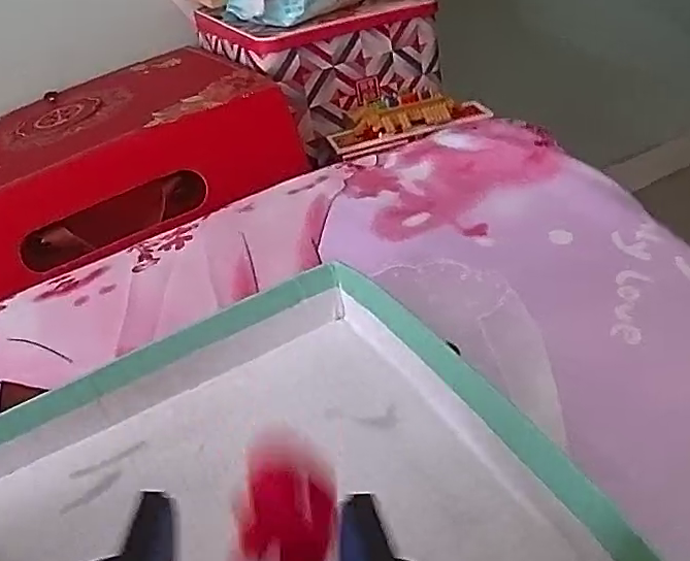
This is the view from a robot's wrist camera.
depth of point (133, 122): 48.7 cm
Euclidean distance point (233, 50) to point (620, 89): 81.7 cm
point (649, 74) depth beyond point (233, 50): 52.4 cm
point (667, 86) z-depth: 116.1 cm
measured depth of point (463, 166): 40.6 cm
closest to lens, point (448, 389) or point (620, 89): point (448, 389)
